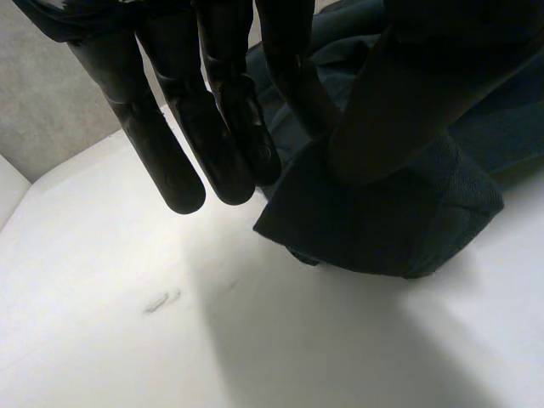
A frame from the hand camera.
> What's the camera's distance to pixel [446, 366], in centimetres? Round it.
12
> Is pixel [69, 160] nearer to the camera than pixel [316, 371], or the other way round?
pixel [316, 371]
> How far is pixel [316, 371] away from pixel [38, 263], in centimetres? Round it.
33
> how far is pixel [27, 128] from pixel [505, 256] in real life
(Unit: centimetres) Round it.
77
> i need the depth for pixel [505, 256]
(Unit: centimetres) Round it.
14
